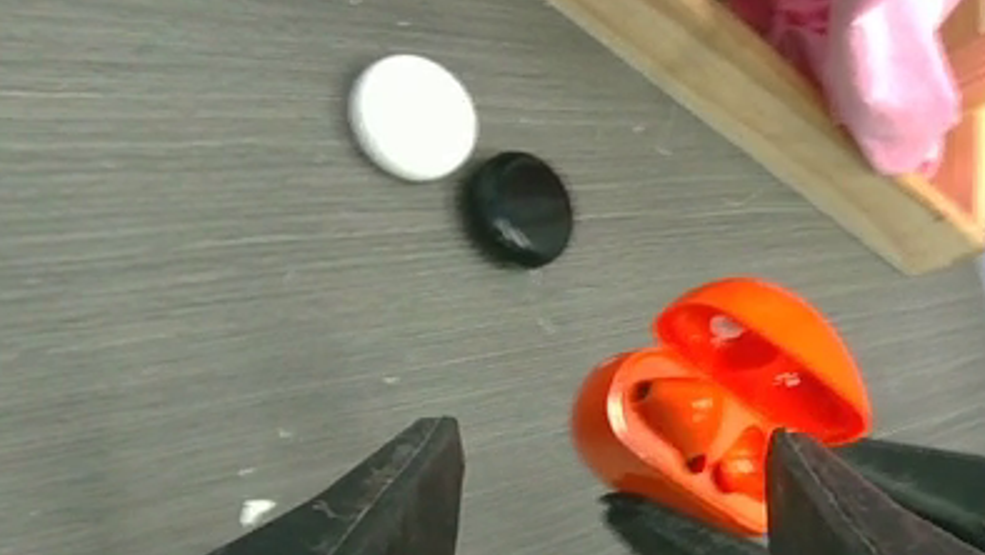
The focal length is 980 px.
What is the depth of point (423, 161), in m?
0.37
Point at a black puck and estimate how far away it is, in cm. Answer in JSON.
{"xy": [513, 196], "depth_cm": 39.0}
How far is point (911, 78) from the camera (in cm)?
44.6
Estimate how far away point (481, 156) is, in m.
0.41
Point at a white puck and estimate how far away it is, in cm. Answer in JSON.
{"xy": [413, 118], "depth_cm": 37.1}
